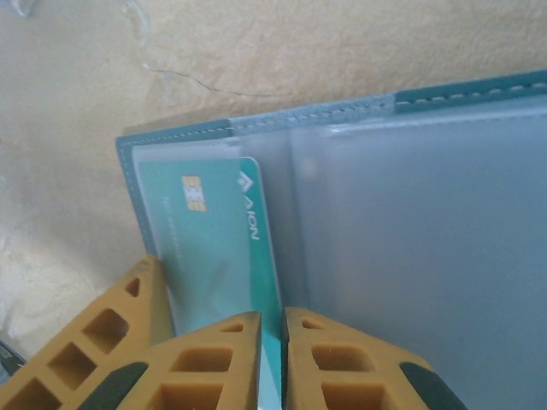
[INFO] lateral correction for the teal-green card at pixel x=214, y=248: Left.
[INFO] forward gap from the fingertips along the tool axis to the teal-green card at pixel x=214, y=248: 2 cm.
